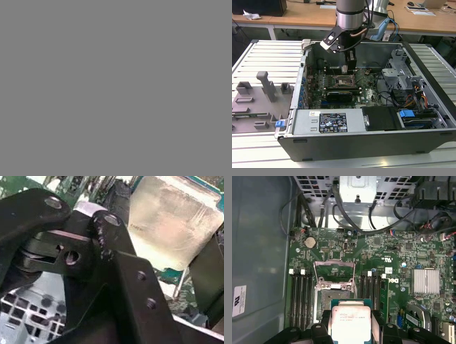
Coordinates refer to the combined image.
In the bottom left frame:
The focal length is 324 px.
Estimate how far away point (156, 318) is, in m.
0.075
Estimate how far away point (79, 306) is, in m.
0.101
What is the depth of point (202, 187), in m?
0.139
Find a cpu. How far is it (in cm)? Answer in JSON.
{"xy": [173, 216], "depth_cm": 14.3}
